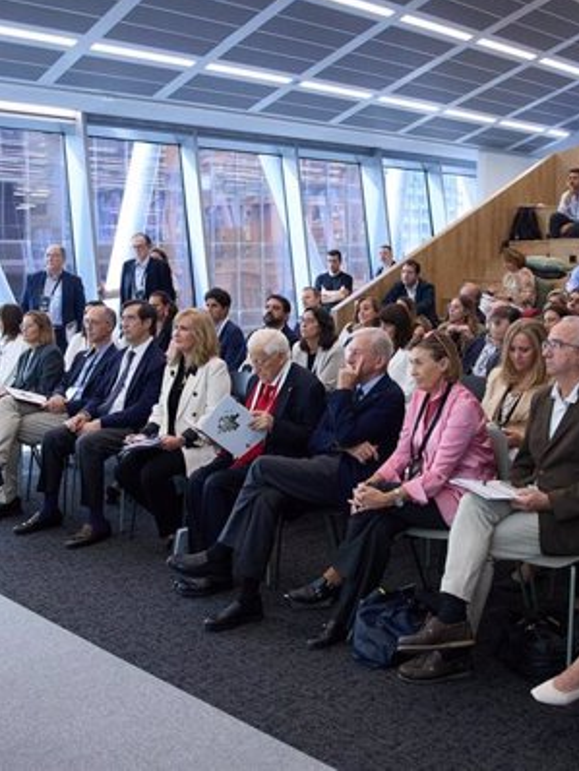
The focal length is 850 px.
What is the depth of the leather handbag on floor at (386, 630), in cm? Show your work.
Opposite edges: (387, 589), (387, 668)
Physical size ≈ 29.2 cm
Size in the image = 668 − 589 = 79 px
Depth = focal length × physical size / size in the image = 850 × 29.2 / 79 = 314.2 cm
